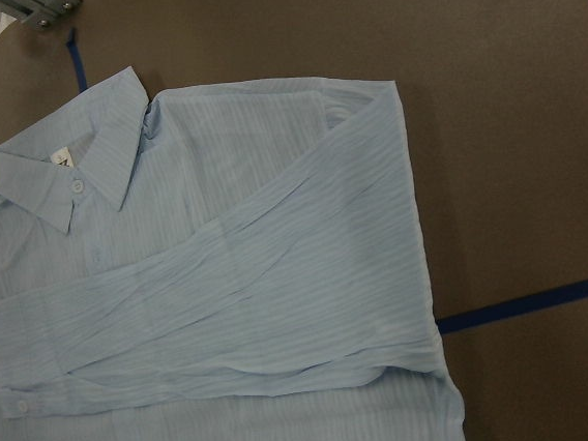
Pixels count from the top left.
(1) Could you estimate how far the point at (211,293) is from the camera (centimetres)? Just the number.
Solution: 38.3
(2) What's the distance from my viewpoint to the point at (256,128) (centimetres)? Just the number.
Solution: 37.5
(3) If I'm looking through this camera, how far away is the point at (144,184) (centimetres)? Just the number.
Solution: 41.6
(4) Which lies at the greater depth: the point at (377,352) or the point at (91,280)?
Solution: point at (91,280)
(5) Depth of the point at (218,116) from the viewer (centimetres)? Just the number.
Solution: 38.9
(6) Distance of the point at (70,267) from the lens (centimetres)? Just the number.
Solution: 44.7
